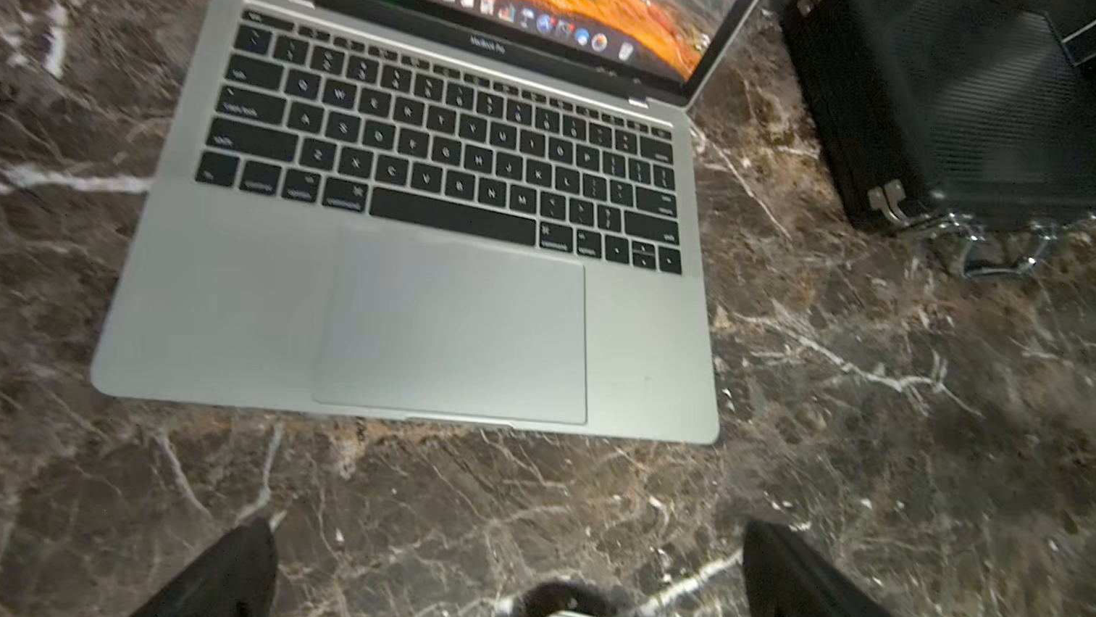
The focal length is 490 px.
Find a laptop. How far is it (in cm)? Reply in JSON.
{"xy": [419, 241], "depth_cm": 25.7}
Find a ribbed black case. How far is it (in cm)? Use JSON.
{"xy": [950, 103], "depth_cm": 36.8}
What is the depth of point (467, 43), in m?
0.311
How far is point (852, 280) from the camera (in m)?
0.367
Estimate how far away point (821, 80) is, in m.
0.403
